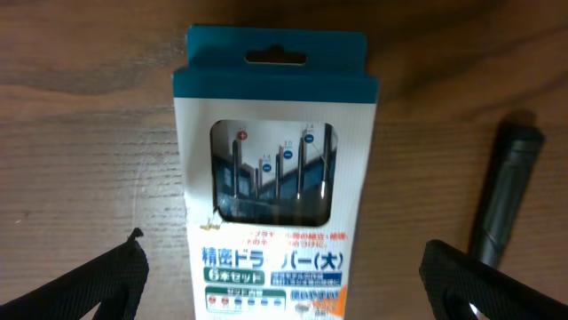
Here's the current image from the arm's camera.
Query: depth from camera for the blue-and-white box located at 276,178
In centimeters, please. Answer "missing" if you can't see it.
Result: 12.3
